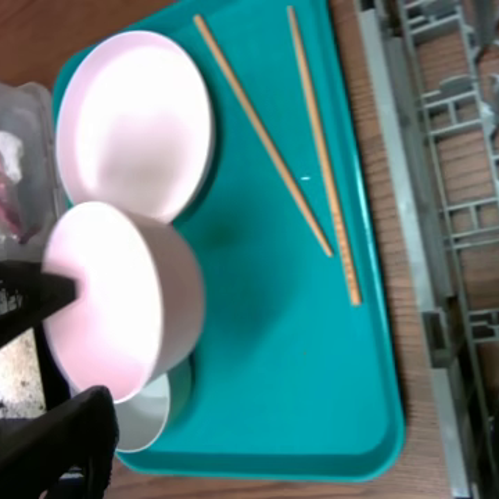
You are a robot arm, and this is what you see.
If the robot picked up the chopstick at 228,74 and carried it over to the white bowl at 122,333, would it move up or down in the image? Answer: down
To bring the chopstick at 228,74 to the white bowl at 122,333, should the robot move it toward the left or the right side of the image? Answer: left
